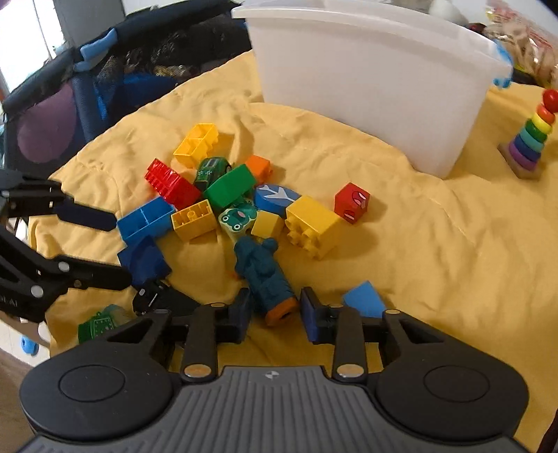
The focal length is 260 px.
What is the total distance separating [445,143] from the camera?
0.178 m

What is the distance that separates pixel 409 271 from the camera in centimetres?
16.0

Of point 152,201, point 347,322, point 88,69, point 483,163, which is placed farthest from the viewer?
point 88,69

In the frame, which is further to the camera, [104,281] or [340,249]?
[340,249]

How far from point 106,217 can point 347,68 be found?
23.3 cm

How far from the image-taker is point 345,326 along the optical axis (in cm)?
8.2

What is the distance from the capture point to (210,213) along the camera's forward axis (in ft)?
0.588

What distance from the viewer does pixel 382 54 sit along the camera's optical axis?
6.06 inches

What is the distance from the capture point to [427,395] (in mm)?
41

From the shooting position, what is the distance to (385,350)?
7.7 centimetres

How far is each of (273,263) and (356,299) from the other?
54 millimetres

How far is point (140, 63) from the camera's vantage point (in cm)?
82.8

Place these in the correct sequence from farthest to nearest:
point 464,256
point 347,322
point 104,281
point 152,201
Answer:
1. point 152,201
2. point 464,256
3. point 104,281
4. point 347,322

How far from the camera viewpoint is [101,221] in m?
0.165

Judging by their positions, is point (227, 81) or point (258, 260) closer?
point (258, 260)

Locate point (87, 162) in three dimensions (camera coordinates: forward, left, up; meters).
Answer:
(0.269, 0.251, 0.096)

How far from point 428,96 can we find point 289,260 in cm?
16.9

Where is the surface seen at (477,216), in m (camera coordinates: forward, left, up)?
(0.174, -0.172, 0.015)

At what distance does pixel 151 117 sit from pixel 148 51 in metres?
0.869

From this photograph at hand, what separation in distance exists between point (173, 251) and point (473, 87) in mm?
259

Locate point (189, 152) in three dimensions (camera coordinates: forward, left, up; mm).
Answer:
(241, 87, 82)

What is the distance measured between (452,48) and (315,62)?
0.423 feet

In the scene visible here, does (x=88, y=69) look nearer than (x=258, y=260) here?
No
